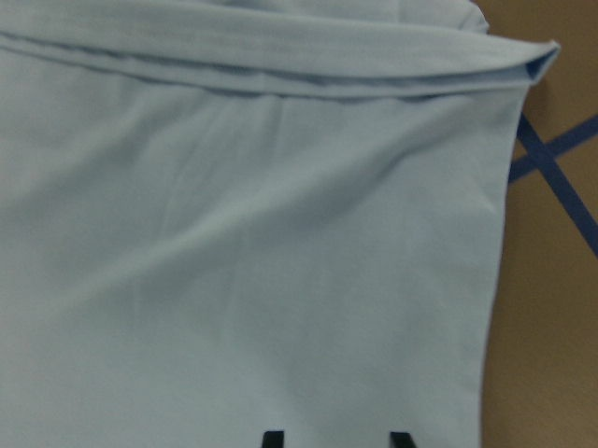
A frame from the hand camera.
Let me know the depth of the spot at (2, 60). Report lengths in cm. Number only.
Answer:
30.5
Find the depth of the spot at (467, 413). Report lengths in cm. Number only.
Answer:
23.4
The spot at (2, 60) and the spot at (183, 248): distance in cm? Number only.
Answer:
19.4
distance from the spot at (245, 20) to the spot at (540, 244) in cm? Number only.
Answer:
22.2
Of the spot at (192, 117) and the spot at (540, 244), which has the smaller depth?
Answer:
spot at (540, 244)
camera to the spot at (245, 20) distance pls
Report lengths in cm. Number only.
Answer:
27.3
